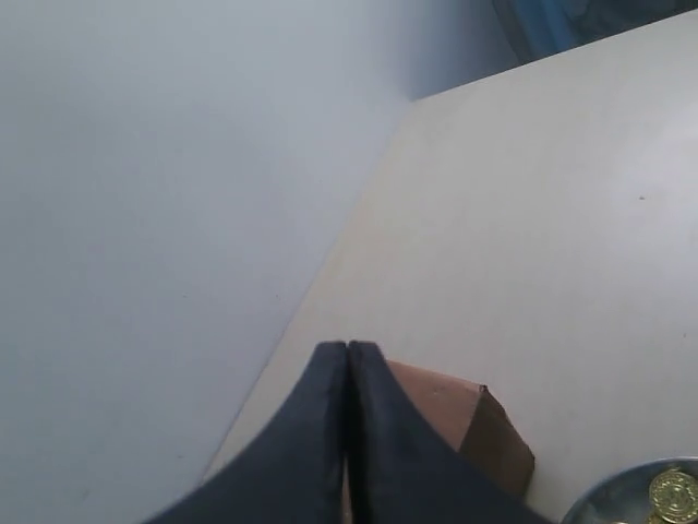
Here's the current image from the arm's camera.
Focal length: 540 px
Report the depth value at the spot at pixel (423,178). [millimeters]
approx. 883 mm
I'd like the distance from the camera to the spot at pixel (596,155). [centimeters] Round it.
approx. 69 cm
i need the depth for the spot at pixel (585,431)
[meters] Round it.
approx. 0.46 m
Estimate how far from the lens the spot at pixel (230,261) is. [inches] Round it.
approx. 29 in
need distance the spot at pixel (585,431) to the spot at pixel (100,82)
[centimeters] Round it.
approx. 62 cm
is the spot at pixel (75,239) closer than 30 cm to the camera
no
